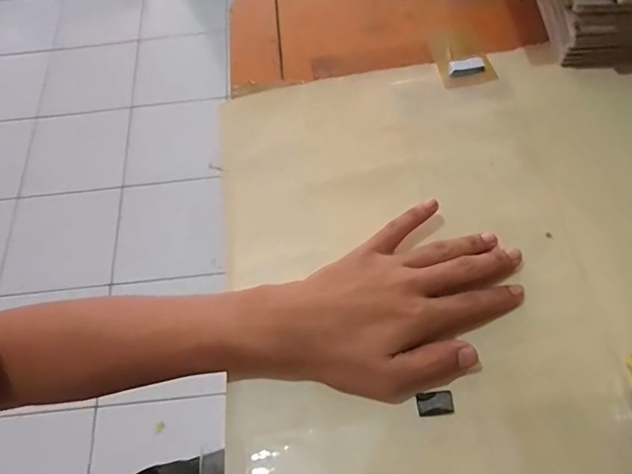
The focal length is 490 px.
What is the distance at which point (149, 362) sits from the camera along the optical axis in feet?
1.111

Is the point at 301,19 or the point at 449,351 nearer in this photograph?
the point at 449,351

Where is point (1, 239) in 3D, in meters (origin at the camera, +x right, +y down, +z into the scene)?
(-1.076, 0.009, 1.689)

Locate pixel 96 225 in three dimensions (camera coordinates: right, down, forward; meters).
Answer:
(-0.727, -0.039, 1.634)

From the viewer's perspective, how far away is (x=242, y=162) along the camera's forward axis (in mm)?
428

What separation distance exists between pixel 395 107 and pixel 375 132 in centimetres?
3.3

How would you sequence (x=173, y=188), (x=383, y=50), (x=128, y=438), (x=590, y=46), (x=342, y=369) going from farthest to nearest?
(x=173, y=188) > (x=128, y=438) > (x=383, y=50) > (x=590, y=46) > (x=342, y=369)

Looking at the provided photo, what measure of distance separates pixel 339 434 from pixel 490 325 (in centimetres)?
12.9

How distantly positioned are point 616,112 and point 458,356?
27.7 cm

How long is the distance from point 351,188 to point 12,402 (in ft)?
0.987

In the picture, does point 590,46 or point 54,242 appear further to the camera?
point 54,242

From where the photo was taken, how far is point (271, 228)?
0.400 m

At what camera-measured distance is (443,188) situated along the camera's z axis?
400 mm

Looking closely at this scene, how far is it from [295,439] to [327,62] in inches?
13.82

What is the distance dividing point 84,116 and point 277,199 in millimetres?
1549

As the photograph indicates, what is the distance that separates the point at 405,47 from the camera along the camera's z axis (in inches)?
20.00

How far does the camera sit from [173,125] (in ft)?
5.428

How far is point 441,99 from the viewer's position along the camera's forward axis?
1.459 ft

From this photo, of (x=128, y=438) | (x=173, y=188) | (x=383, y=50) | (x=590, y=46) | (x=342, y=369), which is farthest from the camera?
(x=173, y=188)

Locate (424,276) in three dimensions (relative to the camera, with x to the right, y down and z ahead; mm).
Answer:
(73, 27, 332)

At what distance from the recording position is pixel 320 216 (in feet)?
1.310

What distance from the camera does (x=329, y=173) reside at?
0.416 metres
